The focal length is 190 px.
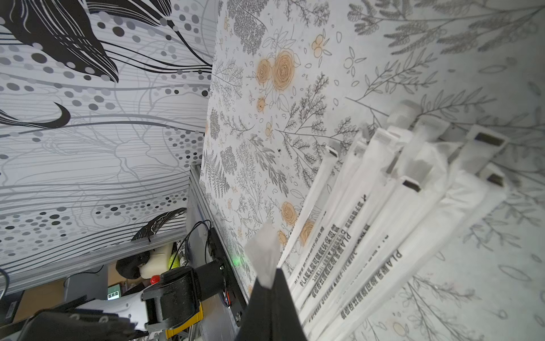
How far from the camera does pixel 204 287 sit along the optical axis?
15.27 inches

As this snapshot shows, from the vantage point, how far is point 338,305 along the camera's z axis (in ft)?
0.601

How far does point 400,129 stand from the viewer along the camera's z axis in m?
0.124

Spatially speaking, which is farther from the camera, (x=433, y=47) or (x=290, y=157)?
(x=290, y=157)

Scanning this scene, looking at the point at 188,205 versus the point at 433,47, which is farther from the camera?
the point at 188,205

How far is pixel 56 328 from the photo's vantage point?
5.30 inches

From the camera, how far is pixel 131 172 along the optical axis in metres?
0.517

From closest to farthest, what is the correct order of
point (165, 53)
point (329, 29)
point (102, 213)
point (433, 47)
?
point (433, 47) < point (329, 29) < point (165, 53) < point (102, 213)

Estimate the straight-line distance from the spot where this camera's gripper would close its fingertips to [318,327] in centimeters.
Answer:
16.5

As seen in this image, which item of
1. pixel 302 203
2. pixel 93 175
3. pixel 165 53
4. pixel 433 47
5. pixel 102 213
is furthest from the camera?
pixel 102 213

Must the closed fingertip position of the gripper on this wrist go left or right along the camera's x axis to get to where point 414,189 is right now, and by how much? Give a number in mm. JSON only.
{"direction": "right", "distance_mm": 92}

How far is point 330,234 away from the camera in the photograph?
17.7 centimetres

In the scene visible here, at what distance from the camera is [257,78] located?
0.859ft

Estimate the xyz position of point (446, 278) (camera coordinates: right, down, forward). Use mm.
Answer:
(113, 64, 121)

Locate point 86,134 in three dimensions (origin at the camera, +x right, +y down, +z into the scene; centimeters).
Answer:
(-39.7, -7.3, 41.2)

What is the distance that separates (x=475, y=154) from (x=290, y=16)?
19.7 cm

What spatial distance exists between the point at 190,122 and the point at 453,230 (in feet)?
1.781

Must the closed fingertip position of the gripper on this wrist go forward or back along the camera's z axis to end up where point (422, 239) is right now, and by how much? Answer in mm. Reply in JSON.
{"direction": "forward", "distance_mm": 29}

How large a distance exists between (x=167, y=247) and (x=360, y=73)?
0.824 meters

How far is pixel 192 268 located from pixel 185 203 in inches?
13.24

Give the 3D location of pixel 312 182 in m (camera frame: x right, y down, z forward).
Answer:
(0.045, 0.012, 0.203)

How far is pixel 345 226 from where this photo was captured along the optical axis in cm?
16.5

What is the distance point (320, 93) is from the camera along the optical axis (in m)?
0.183

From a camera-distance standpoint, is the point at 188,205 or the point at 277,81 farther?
the point at 188,205

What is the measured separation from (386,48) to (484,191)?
4.01 inches

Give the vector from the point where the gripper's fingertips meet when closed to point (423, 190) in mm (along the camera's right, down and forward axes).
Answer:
(95, -39, 24)

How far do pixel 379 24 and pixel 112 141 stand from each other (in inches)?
21.51
